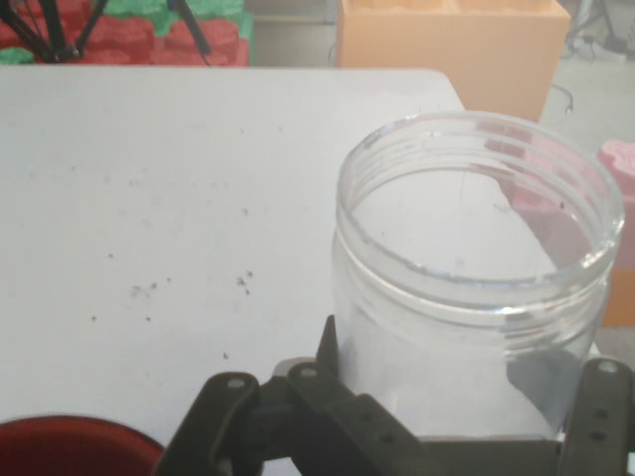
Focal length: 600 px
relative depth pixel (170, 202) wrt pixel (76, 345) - 135 mm
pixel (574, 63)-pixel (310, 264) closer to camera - pixel (310, 264)
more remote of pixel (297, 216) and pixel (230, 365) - pixel (297, 216)
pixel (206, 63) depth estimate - 910 mm
